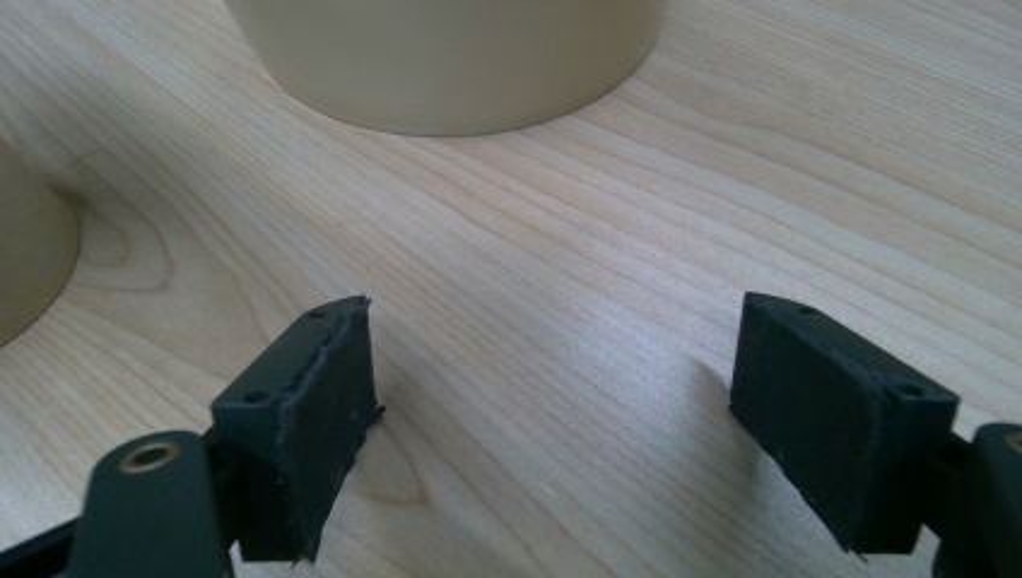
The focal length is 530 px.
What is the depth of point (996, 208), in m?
0.128
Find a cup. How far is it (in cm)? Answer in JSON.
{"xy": [413, 66], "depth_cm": 12.2}
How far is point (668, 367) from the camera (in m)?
0.107
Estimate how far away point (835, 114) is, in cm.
14.4
